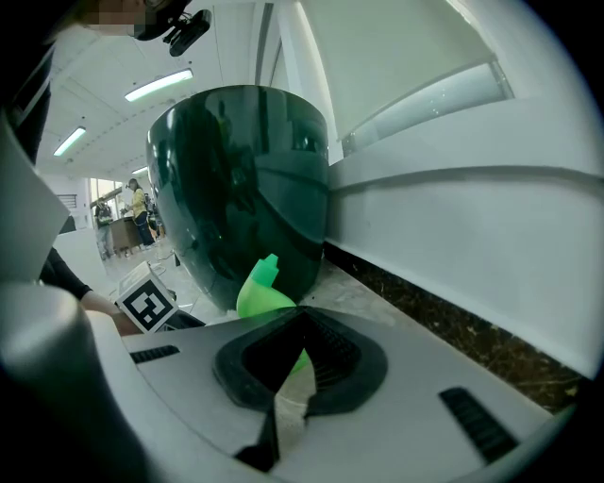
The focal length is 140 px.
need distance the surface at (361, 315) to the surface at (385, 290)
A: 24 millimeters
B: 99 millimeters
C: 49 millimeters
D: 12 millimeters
B
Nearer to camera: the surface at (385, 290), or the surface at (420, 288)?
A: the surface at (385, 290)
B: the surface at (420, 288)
B
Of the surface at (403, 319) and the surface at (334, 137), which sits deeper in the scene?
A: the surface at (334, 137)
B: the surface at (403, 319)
A
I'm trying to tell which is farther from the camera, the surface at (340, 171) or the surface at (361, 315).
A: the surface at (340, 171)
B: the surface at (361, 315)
A
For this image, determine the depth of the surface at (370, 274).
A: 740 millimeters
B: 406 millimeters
B
